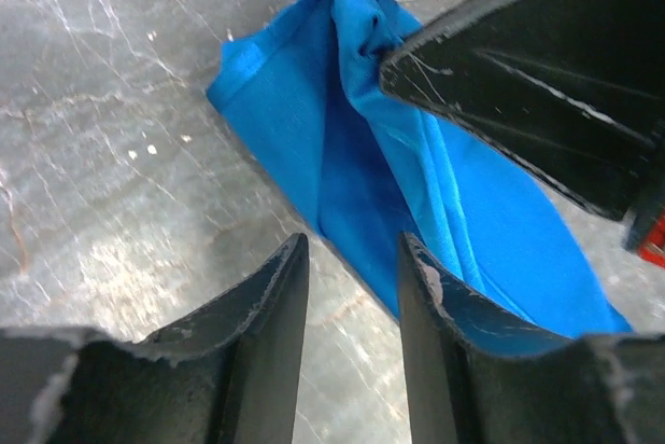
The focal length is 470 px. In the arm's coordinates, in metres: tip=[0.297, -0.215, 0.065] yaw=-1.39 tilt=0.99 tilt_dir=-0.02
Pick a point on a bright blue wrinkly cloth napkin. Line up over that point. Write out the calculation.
Bright blue wrinkly cloth napkin: pixel (382, 174)
Spot straight below the gripper: (319, 240)
Gap right in the picture ≈ 0.026 m
Gap up in the picture ≈ 0.028 m
Picture right, in the arm's axes = (cos(yaw), sin(yaw)) = (cos(-1.39), sin(-1.39)) = (0.180, -0.984)
Picture up, in the arm's axes = (-sin(yaw), cos(yaw)) = (0.984, 0.180)
Move = gap right × picture right + gap up × picture up = 0.026 × (0.180, -0.984) + 0.028 × (0.984, 0.180) = (0.032, -0.021) m
Goal = tip + move = (0.297, -0.215) + (0.032, -0.021) = (0.329, -0.236) m
Length of the move = √(0.032² + (-0.021)²) = 0.038 m
Lined up before moving (within 0.02 m)? 0.038 ≥ 0.02, so no
